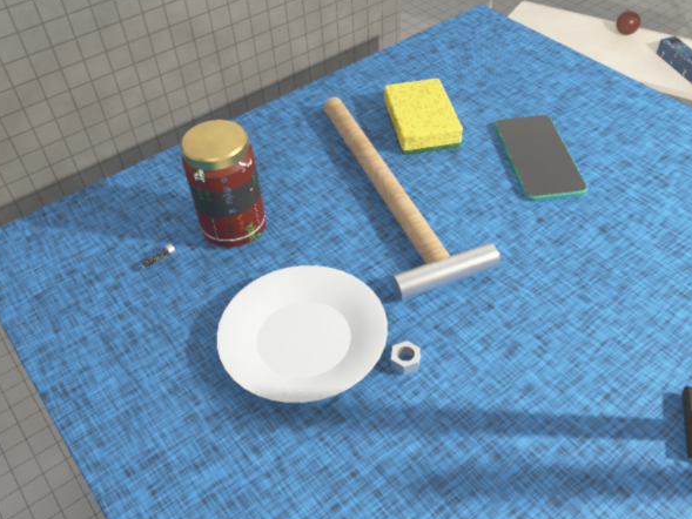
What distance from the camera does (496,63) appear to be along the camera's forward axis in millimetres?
986

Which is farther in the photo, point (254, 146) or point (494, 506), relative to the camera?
point (254, 146)

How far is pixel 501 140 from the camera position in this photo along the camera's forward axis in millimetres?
858

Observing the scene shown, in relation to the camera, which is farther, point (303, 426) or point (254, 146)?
point (254, 146)

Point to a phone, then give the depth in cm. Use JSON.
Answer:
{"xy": [539, 159], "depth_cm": 82.6}

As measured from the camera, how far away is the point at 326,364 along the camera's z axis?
2.120 ft

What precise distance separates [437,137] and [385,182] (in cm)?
10.7

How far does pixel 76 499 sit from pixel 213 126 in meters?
1.015

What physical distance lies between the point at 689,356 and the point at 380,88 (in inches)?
20.90

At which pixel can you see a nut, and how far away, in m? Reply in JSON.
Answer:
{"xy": [405, 350], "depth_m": 0.649}

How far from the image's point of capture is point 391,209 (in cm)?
77.1

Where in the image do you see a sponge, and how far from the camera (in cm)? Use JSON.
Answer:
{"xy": [422, 116], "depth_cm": 86.1}

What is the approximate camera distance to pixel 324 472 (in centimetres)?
57.7

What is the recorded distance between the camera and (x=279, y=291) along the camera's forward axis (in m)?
0.701

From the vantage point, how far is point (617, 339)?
0.653 m

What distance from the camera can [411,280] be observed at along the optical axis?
684mm

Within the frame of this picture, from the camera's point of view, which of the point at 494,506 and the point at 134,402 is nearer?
the point at 494,506

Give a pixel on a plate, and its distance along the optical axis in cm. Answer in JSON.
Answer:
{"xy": [302, 334], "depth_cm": 67.2}

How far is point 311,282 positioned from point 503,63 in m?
0.485

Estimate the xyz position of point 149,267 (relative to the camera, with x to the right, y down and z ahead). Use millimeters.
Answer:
(-213, 8, 749)

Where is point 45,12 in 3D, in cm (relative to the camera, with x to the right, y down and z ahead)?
(-39.2, -32.2, 90.6)
